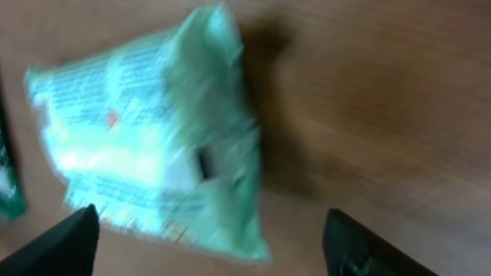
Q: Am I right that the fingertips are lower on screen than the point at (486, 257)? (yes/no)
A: No.
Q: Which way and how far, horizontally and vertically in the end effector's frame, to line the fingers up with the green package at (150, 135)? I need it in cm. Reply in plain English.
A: To center the green package at (150, 135) on the tool axis, the gripper moves 1.8 centimeters left and 2.2 centimeters up.
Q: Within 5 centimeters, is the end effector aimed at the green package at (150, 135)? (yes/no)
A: Yes.
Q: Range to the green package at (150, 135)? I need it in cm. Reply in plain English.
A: The green package at (150, 135) sits about 10.0 centimeters away.
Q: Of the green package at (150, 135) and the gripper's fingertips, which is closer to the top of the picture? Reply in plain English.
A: The green package at (150, 135) is nearer the top of the picture than the gripper's fingertips.
